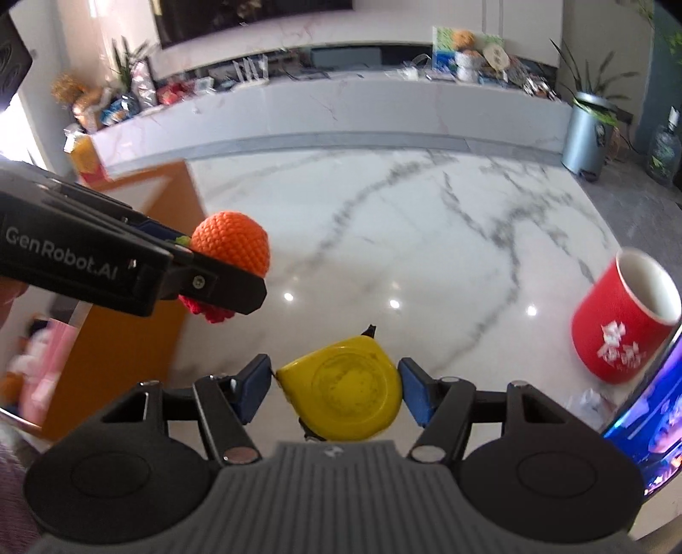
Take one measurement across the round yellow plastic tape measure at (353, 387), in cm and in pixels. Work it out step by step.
Real size ≈ 4.7 cm
Edge pixels: (298, 417), (395, 366)
Size in the image = √((395 - 298)² + (417 - 366)²) = 110 px
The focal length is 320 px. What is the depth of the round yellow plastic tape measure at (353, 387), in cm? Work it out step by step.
Depth = focal length × real size / size in the image = 320 × 4.7 / 110 = 13.7 cm
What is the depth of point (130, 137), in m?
1.692
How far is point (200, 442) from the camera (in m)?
0.207
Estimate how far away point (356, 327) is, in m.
0.272
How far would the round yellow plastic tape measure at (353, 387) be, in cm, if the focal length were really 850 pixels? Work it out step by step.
Depth = focal length × real size / size in the image = 850 × 4.7 / 110 = 36.3 cm
